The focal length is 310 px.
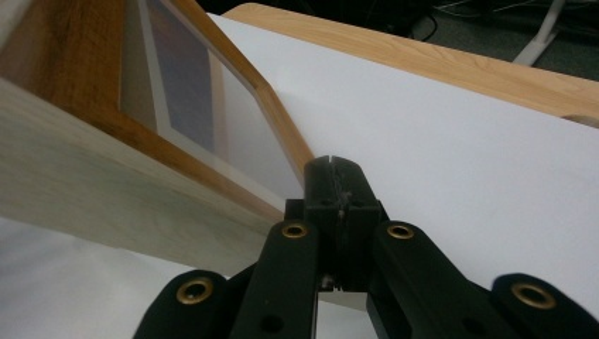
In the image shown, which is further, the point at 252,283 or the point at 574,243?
the point at 574,243

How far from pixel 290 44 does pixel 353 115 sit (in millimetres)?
174

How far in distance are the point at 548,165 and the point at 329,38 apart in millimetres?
319

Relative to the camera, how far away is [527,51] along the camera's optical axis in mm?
1307

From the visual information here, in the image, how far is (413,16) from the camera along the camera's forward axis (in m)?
1.516

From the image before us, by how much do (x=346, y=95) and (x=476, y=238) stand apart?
0.186 m

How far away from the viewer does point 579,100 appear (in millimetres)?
299

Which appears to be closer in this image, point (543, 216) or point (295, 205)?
point (295, 205)

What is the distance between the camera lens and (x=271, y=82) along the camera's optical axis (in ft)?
1.184

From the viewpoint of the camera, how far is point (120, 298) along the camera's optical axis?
214 mm

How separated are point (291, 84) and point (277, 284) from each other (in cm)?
32.1

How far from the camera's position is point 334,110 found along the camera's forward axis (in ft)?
1.026

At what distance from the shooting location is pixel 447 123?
0.914 feet

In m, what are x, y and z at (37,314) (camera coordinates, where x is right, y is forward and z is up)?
(-0.185, 0.216, -0.103)

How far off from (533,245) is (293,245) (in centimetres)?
20.3

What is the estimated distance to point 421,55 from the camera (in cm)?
38.6

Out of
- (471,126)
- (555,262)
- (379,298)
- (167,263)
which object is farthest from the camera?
(471,126)

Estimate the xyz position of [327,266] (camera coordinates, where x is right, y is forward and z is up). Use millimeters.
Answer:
(8, 83, -26)

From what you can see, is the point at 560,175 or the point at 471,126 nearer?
the point at 560,175

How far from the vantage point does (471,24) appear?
1543 millimetres

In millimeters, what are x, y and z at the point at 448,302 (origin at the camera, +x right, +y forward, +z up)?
(25, 51, -22)

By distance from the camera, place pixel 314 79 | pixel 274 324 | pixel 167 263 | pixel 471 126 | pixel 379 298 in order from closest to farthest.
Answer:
pixel 274 324 < pixel 379 298 < pixel 167 263 < pixel 471 126 < pixel 314 79

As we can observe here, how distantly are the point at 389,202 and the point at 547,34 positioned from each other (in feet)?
5.169
